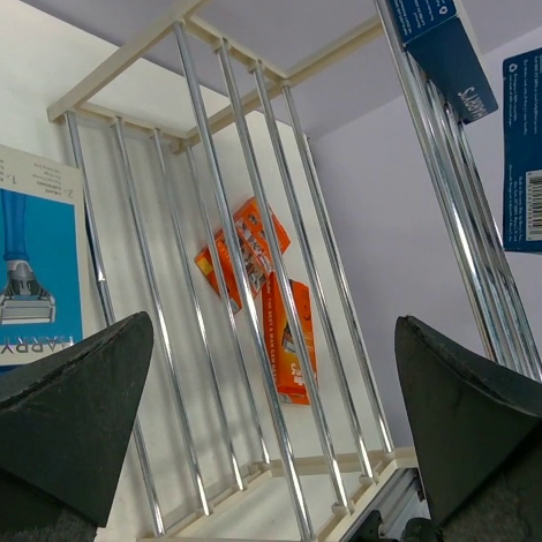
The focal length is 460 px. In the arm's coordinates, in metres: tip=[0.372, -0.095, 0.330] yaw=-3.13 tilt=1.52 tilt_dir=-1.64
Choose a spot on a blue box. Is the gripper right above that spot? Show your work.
Blue box: at (429, 16)
Spot straight below the gripper: left of the picture
Error right in the picture ≈ 0.051 m
Error up in the picture ≈ 0.203 m
Picture right, in the arm's axes = (cos(yaw), sin(yaw)) = (cos(-3.13), sin(-3.13)) = (-1.000, -0.012)
Picture up, in the arm's axes = (-sin(yaw), cos(yaw)) = (0.012, -1.000)
Move = error right × picture right + error up × picture up = 0.051 × (-1.000, -0.012) + 0.203 × (0.012, -1.000) = (-0.049, -0.204) m
New position = tip + move = (0.372, -0.095) + (-0.049, -0.204) = (0.323, -0.299) m
Distance to move = √((-0.049)² + (-0.204)²) = 0.210 m
Lined up (within 0.02 m)? 0.210 ≥ 0.02, so no
